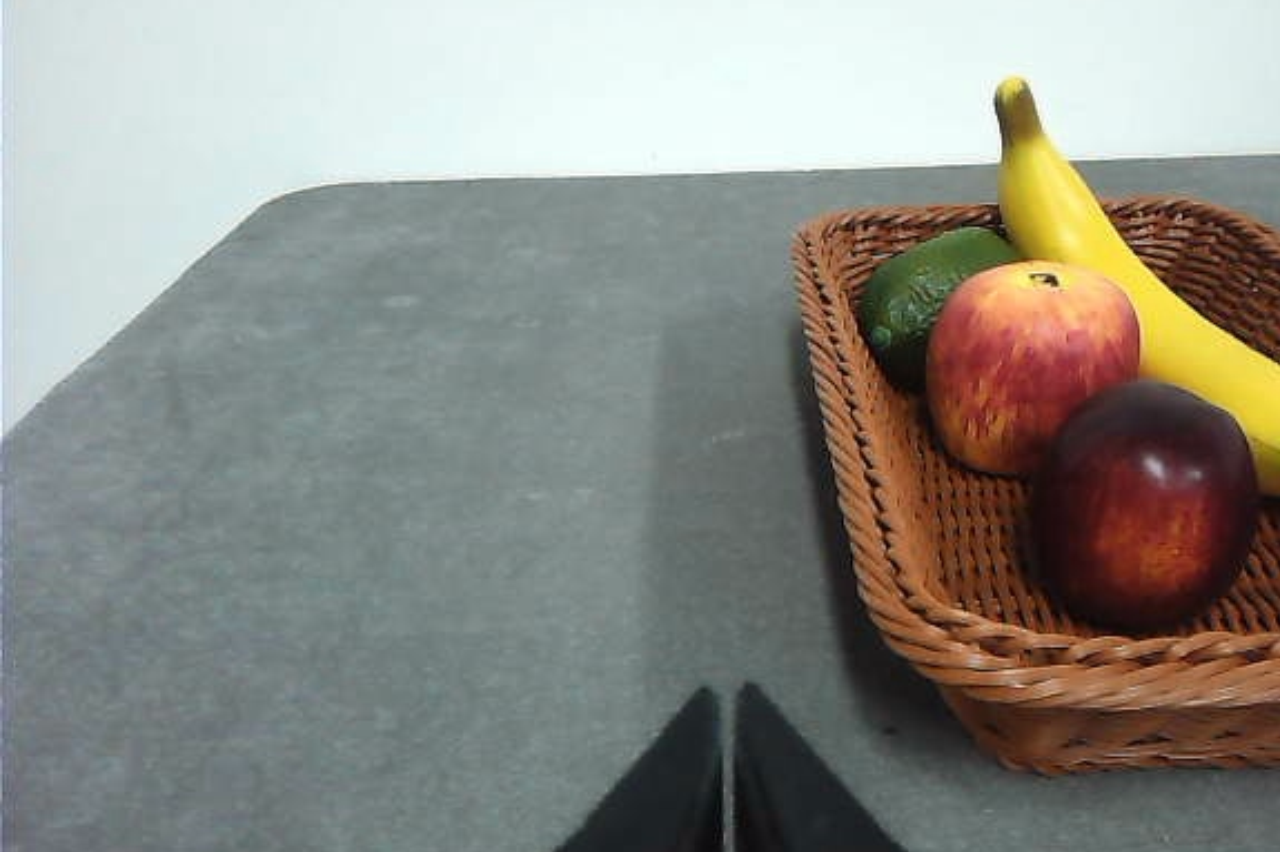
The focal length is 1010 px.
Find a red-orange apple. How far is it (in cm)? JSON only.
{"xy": [1029, 363], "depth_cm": 32.3}
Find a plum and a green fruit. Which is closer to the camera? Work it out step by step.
Plum: at (1140, 506), depth ≈ 26.5 cm
Green fruit: at (924, 296), depth ≈ 38.6 cm
Comparison: 26.5 < 38.6
Answer: plum
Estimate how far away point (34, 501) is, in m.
0.377
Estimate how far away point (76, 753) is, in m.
0.275
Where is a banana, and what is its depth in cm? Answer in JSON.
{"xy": [1158, 316], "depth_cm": 36.7}
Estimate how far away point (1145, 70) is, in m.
0.694
